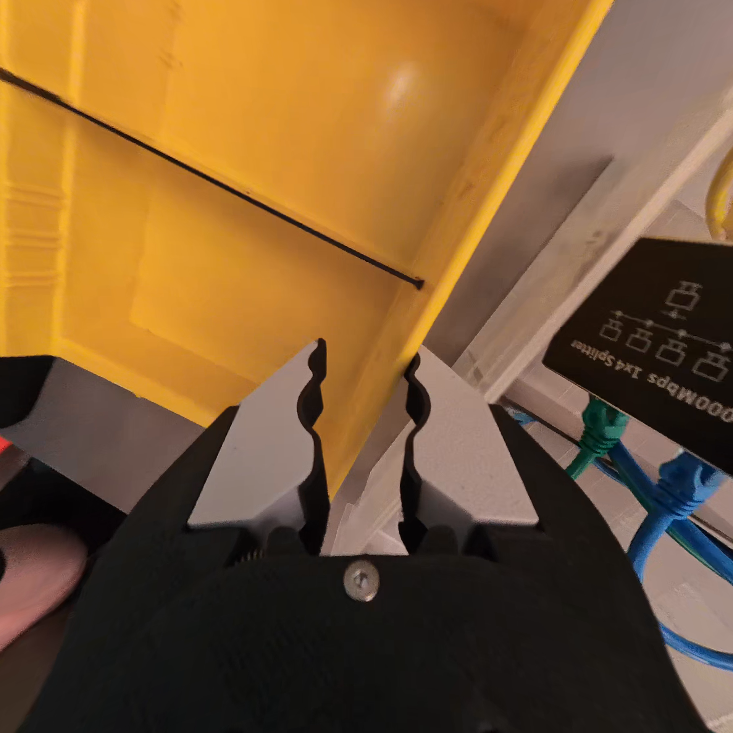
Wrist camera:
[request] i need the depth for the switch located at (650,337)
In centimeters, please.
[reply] Roughly 11.1 cm.
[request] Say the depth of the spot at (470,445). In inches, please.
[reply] Its depth is about 3.2 in.
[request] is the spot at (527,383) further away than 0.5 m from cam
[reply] No
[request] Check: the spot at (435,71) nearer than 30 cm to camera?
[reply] Yes
